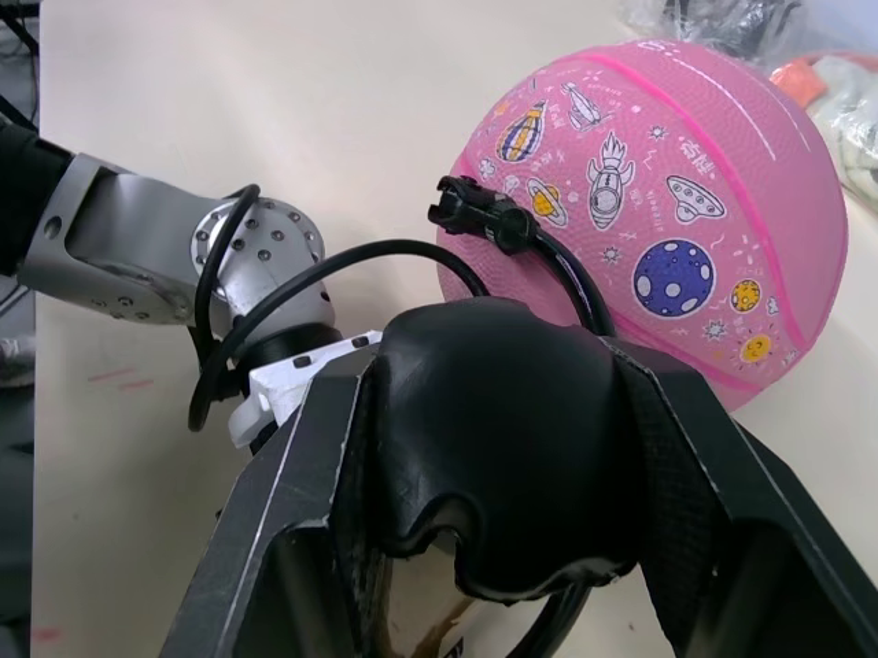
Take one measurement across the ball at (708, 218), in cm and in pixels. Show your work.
Physical size ≈ 15.9 cm
Edge pixels: (547, 66), (822, 327)
Size in pixels = sqrt((822 - 547)^2 + (327 - 66)^2) = 379 px
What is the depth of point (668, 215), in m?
0.186
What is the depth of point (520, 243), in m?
0.186
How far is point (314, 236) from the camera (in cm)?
25.3
